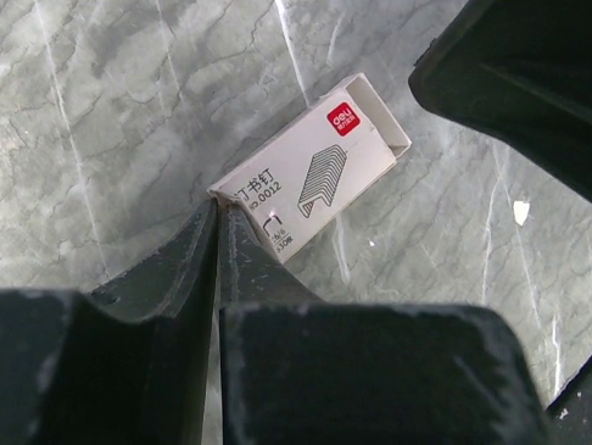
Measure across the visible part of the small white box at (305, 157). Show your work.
Actual span: about 3.1 cm
Edge pixels: (283, 129), (344, 207)
Apparent span = sqrt((344 - 283)^2 + (207 - 129)^2) = 99 px
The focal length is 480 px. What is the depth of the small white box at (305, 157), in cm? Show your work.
Distance = focal length * actual span / apparent span = 480 * 3.1 / 99 = 15.0 cm
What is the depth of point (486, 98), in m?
0.114
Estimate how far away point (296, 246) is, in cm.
14.3
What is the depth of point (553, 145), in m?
0.106
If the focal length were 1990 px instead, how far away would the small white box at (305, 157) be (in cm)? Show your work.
Distance = focal length * actual span / apparent span = 1990 * 3.1 / 99 = 62.3 cm
